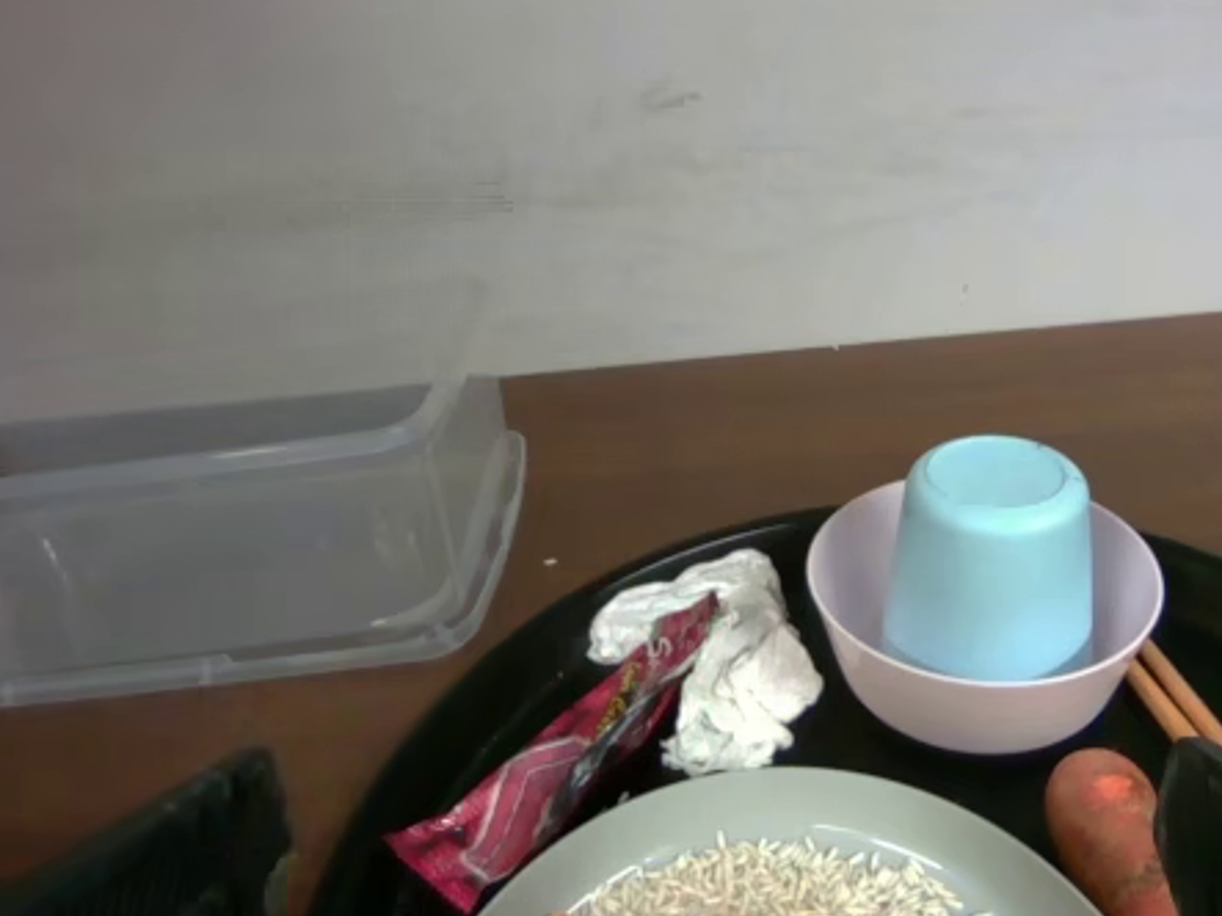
If a bug swapped left and right in a detector, which object would it wrongly call the right one, the light blue cup or the red snack wrapper?

The red snack wrapper

From which side should air be blown at the small white bowl @ x=983, y=718 to move it away from the photo's middle, left or right?

Left

Always grabbing the rightmost remaining item in view, which of the light blue cup or the red snack wrapper gets picked second?

The red snack wrapper

If the camera panned right, would the small white bowl @ x=983, y=718's distance from the centre of the view grow?

No

In a y-up frame laid over the photo, is the y component of the offset vector from the light blue cup toward the red snack wrapper negative or positive?

Negative

